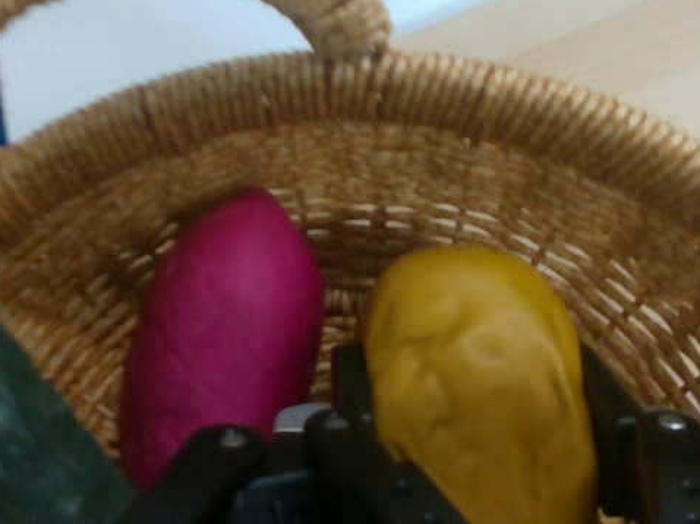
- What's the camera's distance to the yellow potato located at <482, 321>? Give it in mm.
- About 162 mm.
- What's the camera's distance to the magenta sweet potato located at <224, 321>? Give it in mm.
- About 209 mm.
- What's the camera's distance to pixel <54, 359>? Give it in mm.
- About 243 mm.
